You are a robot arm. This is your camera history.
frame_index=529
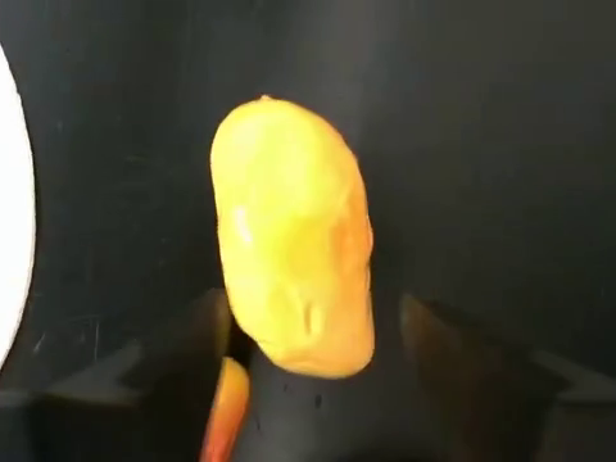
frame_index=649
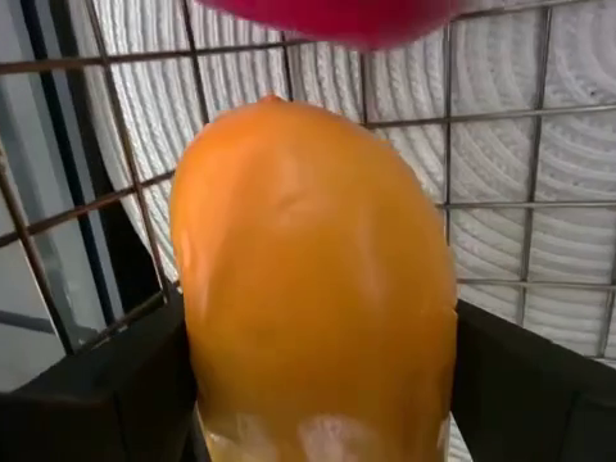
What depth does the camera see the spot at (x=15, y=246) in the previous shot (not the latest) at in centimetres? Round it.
Roughly 19 cm
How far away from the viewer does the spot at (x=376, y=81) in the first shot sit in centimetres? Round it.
Roughly 19 cm
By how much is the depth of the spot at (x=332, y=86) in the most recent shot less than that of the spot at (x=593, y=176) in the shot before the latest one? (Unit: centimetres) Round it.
7 cm
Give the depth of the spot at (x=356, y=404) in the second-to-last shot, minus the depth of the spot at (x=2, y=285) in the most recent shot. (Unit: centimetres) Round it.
-130 cm
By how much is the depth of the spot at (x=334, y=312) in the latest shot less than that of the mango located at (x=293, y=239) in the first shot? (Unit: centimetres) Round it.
7 cm
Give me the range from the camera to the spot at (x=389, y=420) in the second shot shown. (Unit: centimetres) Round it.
Roughly 8 cm
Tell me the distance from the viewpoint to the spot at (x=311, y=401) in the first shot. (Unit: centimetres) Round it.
Roughly 21 cm
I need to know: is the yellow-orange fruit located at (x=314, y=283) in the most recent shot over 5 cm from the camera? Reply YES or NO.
YES
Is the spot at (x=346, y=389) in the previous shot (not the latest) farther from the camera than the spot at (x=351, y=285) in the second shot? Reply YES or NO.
YES
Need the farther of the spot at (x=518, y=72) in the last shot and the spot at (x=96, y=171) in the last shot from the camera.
The spot at (x=96, y=171) in the last shot
